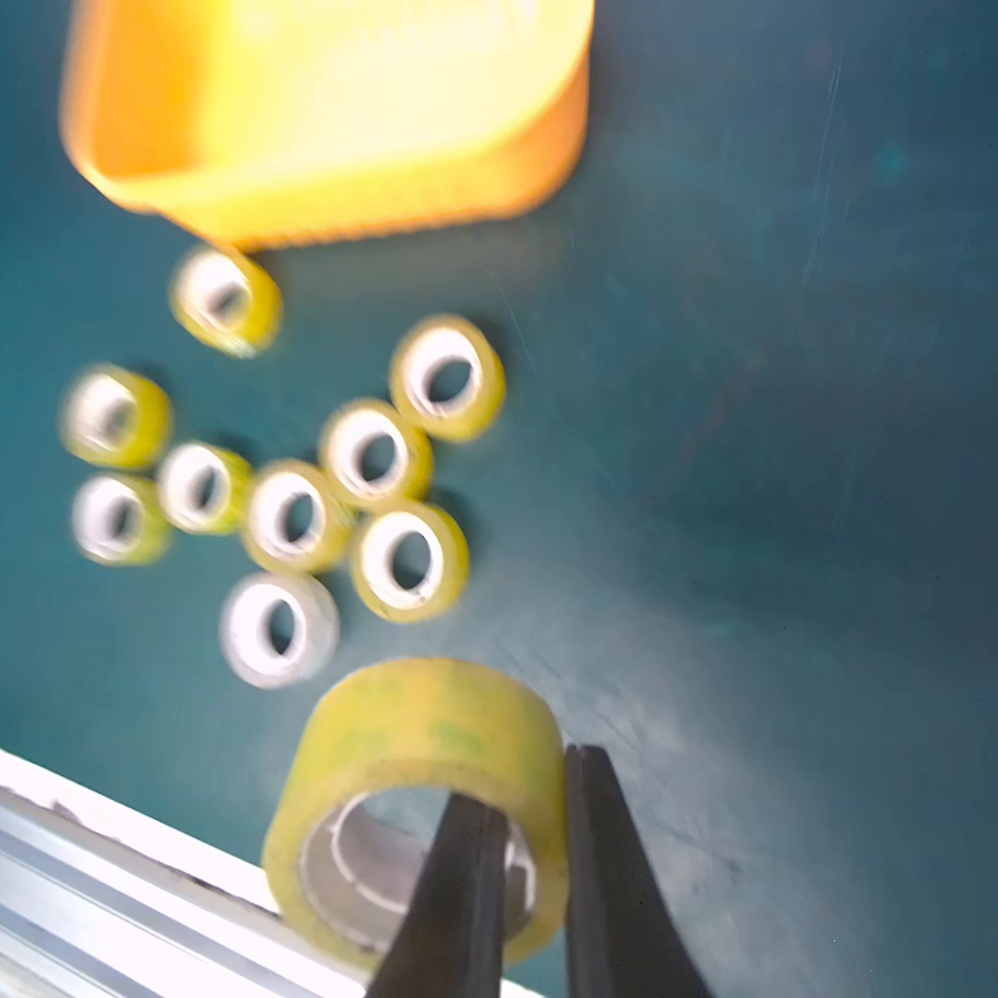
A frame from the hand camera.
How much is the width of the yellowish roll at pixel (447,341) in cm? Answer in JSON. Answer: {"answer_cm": 5.6}
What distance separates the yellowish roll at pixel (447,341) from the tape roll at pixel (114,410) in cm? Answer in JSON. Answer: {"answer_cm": 19.9}
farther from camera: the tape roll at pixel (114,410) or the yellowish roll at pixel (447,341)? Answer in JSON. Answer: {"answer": "tape roll"}
